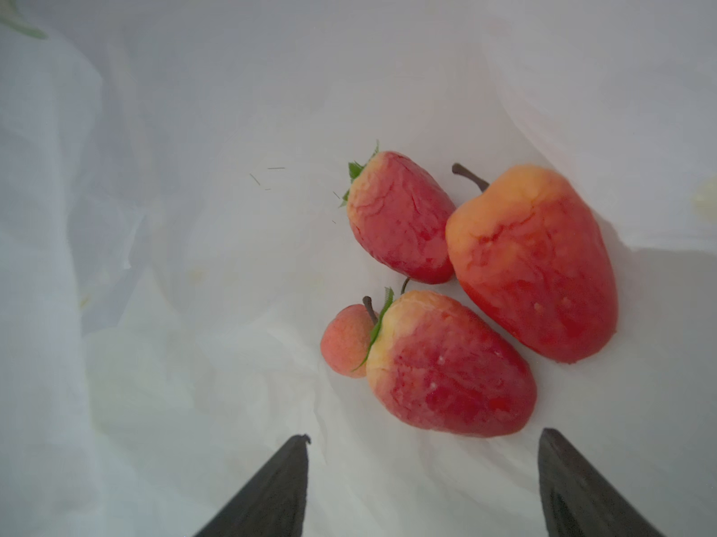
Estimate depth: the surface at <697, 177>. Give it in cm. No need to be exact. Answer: About 10 centimeters.
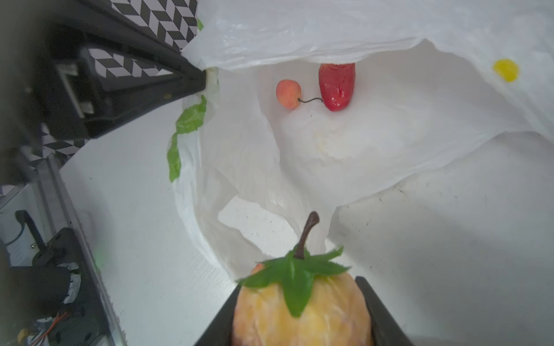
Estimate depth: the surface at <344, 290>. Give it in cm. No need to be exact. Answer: About 7 centimeters.
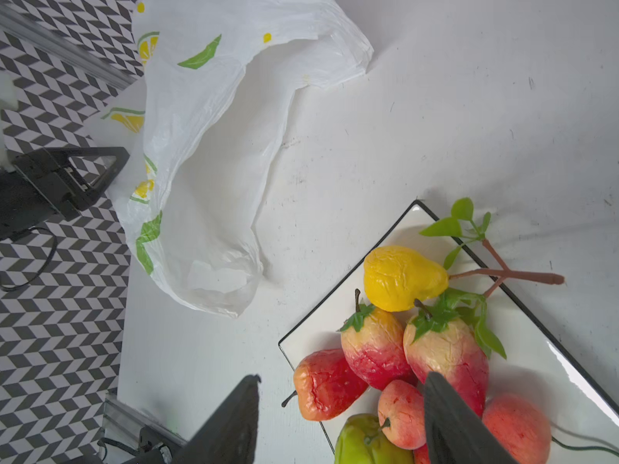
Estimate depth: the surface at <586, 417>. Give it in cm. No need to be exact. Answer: About 16 centimeters.
